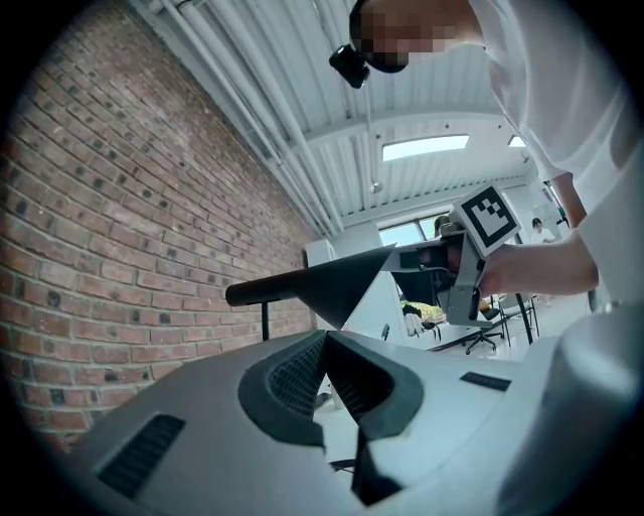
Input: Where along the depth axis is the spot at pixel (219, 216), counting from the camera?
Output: The spot at pixel (219, 216) sits about 2.4 feet away.
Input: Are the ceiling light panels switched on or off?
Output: The ceiling light panels are switched on.
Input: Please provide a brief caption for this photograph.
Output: A person in a white top holds a device bearing a black-and-white square marker in an indoor room.
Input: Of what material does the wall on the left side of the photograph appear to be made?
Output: The wall on the left appears to be made of brick.
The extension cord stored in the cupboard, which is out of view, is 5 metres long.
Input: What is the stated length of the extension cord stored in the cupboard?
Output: 5 metres
